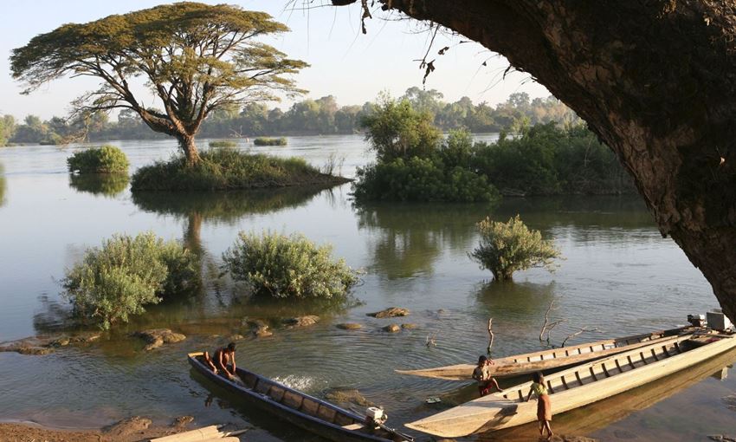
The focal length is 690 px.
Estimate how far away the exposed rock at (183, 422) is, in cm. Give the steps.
Edge pixels: (172, 423), (194, 420)
True size ≈ 35.6 cm
Size in the image = √((194 - 172)² + (423 - 420)²) = 22 px
Depth = focal length × true size / size in the image = 690 × 35.6 / 22 = 1116.5 cm
